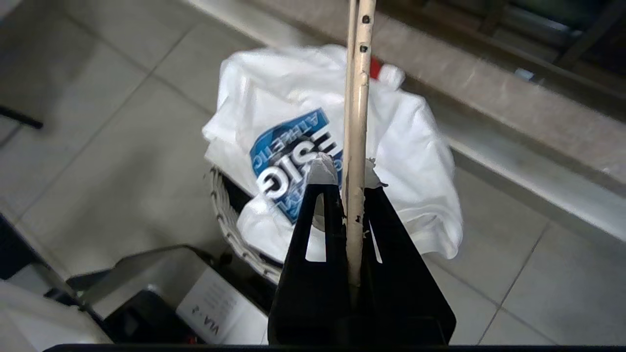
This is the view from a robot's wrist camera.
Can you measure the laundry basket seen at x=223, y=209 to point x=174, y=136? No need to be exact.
22 inches.

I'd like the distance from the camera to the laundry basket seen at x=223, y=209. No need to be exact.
21 inches.

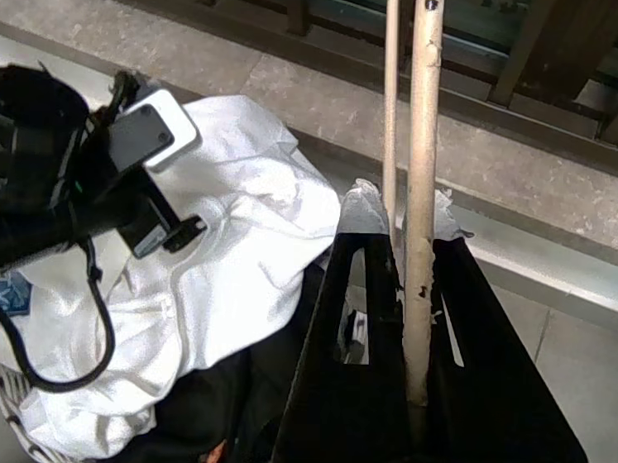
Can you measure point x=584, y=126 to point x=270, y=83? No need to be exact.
15 inches.

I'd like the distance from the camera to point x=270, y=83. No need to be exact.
27 inches.

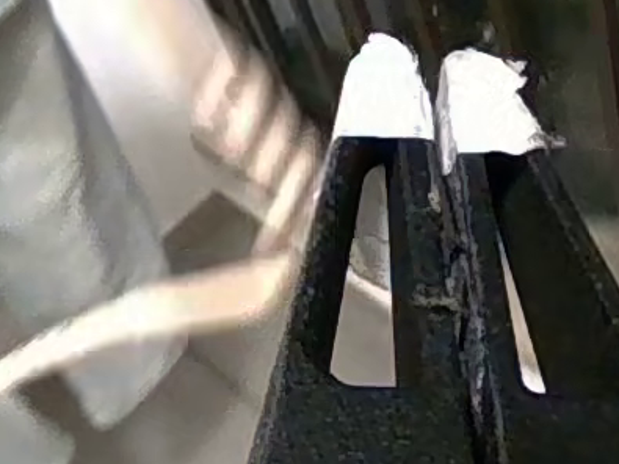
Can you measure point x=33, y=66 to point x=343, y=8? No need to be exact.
16 inches.

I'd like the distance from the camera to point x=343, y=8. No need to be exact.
50 inches.

